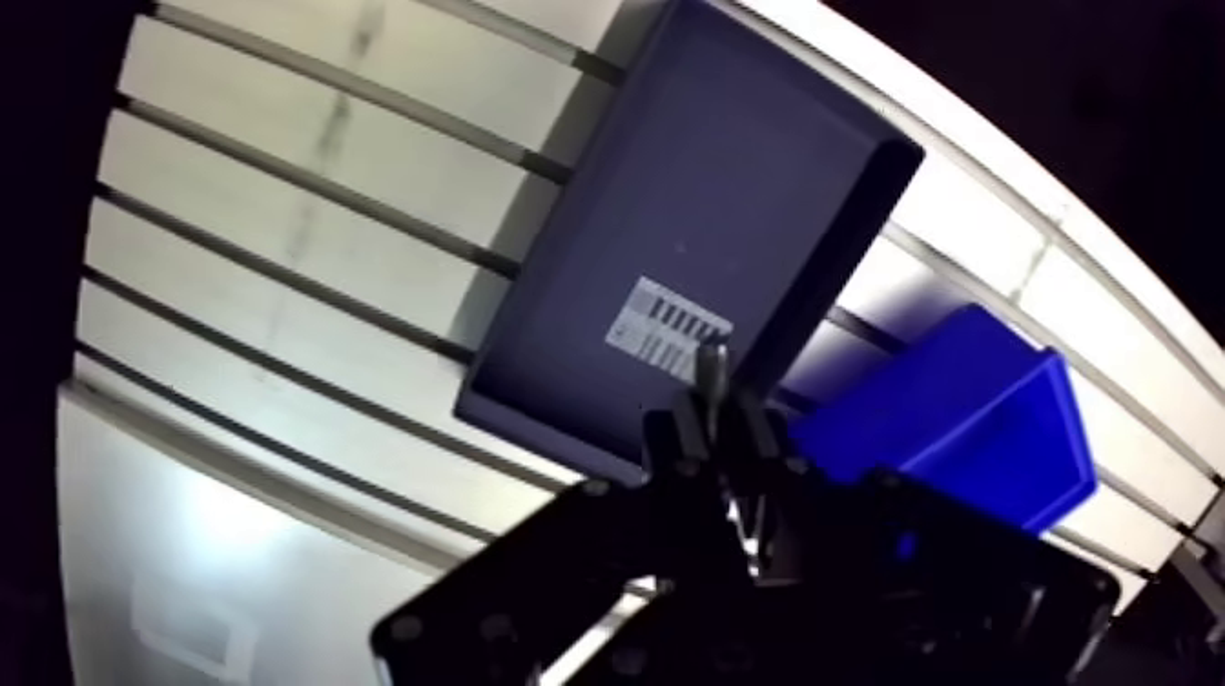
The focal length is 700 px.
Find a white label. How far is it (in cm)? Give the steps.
Pixel: (660, 327)
Endpoints: (652, 366), (685, 299)
Apparent span = sqrt((685 - 652)^2 + (366 - 299)^2) = 75 px
True span: about 3.6 cm
Depth = focal length * true span / apparent span = 700 * 3.6 / 75 = 33.6 cm
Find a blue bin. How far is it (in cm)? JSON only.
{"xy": [963, 415], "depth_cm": 27.1}
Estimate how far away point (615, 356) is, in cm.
33.0
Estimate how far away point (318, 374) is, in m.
0.341
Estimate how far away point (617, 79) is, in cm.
28.7
